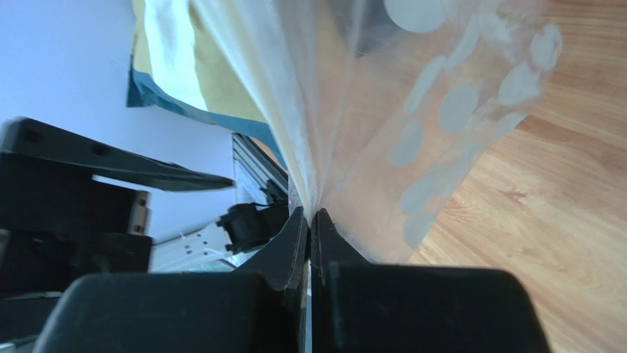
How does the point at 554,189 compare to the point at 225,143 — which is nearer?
the point at 554,189

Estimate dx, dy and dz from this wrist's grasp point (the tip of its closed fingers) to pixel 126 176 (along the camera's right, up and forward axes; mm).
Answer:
(-115, 17, 48)

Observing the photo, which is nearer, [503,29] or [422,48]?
[503,29]

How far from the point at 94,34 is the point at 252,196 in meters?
0.473

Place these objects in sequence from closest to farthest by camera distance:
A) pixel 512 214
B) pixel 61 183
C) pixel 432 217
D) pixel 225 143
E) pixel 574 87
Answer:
pixel 61 183
pixel 574 87
pixel 512 214
pixel 432 217
pixel 225 143

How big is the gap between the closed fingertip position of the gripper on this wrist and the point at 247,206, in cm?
47.3

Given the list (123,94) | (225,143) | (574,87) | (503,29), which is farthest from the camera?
(225,143)

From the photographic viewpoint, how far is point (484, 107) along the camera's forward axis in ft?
0.910

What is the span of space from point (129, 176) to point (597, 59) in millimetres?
322

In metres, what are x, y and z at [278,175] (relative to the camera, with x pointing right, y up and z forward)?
(-0.065, 0.000, 0.678)

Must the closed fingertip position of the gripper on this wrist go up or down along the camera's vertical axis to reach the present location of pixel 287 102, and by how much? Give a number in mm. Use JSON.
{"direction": "up", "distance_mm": 55}

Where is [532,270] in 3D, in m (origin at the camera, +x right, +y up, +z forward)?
(0.203, -0.086, 0.284)

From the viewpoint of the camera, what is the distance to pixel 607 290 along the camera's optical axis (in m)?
0.242

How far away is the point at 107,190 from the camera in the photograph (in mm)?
220

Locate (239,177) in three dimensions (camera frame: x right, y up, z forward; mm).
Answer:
(-194, -6, 883)

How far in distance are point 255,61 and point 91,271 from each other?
6.84 inches

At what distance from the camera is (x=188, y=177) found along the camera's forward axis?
0.663 feet

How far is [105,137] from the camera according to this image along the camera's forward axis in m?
0.698

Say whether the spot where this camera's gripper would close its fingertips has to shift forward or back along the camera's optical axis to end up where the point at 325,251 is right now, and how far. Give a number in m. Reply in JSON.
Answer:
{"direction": "back", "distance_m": 0.061}

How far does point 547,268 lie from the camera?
0.274 meters

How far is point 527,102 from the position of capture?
0.831 feet

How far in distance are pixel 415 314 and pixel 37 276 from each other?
0.236m

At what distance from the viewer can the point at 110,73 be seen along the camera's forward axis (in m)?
0.625

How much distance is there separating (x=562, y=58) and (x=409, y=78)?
4.61 inches

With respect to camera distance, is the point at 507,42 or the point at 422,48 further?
the point at 422,48

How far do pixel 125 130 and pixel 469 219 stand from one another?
71.2 cm

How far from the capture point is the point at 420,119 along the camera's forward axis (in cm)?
30.8
